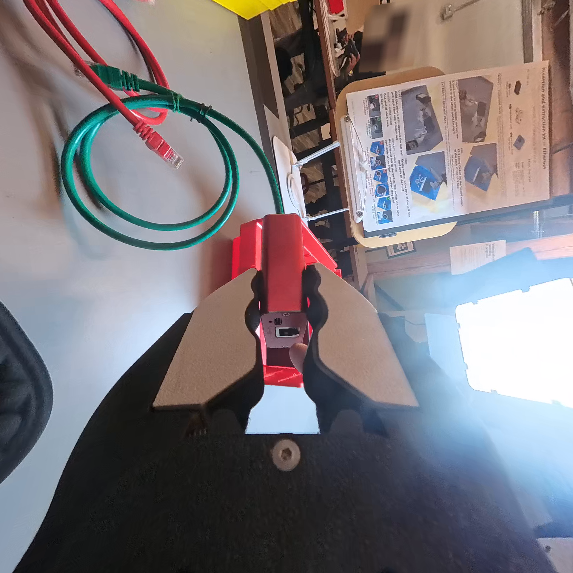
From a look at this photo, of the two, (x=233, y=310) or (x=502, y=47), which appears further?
(x=502, y=47)

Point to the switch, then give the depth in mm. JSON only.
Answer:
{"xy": [282, 263], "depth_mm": 127}

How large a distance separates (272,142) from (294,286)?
521mm

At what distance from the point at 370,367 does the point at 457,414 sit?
2.3cm

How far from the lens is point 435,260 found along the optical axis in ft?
8.020

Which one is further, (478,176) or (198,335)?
(478,176)

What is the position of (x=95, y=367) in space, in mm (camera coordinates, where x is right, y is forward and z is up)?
(-141, 178, -60)

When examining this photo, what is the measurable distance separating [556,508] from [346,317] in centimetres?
133.6

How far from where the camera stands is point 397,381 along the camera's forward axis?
2.69 inches

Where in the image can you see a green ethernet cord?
[149, 223]

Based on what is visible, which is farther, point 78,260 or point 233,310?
point 78,260

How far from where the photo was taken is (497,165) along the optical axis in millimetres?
523

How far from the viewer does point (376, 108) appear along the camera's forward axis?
49.5 cm

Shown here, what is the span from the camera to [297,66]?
235.3cm

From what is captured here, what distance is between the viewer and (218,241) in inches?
12.80

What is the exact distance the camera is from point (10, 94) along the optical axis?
0.153 meters

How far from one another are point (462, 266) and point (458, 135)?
2.275 metres

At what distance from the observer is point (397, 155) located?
0.509m

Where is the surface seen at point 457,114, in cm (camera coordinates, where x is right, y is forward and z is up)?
(35.7, 50.0, 35.8)
